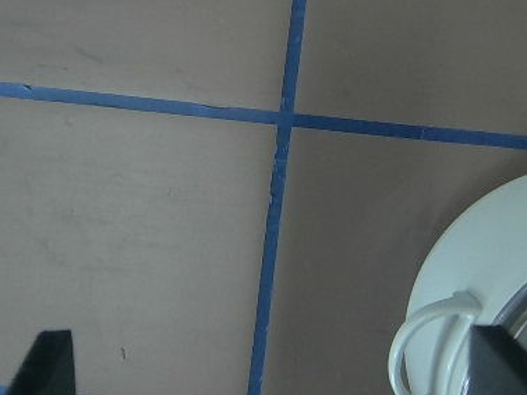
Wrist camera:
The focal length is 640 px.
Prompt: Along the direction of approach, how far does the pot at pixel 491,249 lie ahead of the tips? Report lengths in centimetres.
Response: 21.3

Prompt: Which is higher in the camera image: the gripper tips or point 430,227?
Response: point 430,227

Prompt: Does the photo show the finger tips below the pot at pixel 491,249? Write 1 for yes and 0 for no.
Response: 1

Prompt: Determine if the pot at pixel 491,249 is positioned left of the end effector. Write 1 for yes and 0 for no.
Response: 0

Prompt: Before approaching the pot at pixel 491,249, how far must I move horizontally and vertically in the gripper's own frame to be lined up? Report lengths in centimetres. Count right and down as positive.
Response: (14.9, 4.6)

